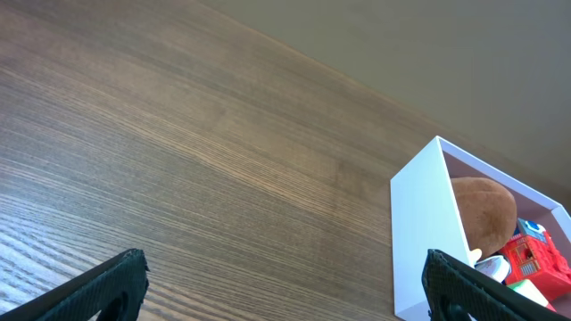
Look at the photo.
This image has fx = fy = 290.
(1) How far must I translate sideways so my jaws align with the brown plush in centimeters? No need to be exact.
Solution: right: 22
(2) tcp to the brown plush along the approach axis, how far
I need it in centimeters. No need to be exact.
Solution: 19
